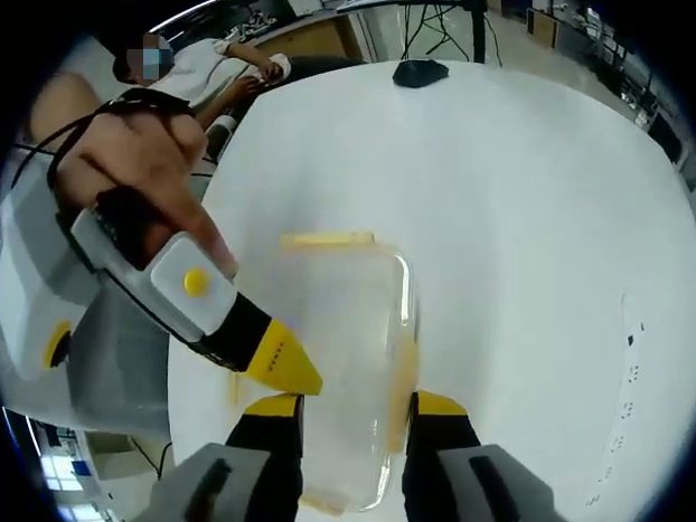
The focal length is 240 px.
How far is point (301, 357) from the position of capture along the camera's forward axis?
0.09 meters

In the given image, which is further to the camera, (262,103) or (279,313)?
(262,103)

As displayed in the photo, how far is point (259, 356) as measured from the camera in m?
0.08

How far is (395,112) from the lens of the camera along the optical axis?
269mm

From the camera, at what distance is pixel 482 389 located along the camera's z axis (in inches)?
5.75

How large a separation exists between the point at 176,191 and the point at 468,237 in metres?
0.21

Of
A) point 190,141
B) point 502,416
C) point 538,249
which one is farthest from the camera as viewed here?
point 538,249

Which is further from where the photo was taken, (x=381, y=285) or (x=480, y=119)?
(x=480, y=119)

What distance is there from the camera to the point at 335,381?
0.601 ft

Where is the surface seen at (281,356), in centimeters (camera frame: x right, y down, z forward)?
(-2.6, 3.7, 8.4)

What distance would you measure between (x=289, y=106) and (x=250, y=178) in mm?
169

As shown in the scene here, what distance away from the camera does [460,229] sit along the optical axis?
195 mm

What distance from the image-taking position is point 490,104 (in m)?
0.23

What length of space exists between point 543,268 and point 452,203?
0.352ft

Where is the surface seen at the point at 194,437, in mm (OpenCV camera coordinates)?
(-213, 235, 200)

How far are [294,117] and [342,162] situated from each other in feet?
0.53

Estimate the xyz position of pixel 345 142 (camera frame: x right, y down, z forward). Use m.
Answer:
(-0.004, -0.150, 0.271)

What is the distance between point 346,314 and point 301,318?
0.143 ft

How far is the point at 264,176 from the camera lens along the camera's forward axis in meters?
0.29

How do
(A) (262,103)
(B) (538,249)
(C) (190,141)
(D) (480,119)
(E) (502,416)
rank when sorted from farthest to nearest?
(A) (262,103) > (D) (480,119) > (B) (538,249) > (E) (502,416) > (C) (190,141)

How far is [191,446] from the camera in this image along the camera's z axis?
19.6 centimetres

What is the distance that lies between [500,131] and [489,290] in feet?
0.68

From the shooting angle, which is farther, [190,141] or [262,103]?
[262,103]
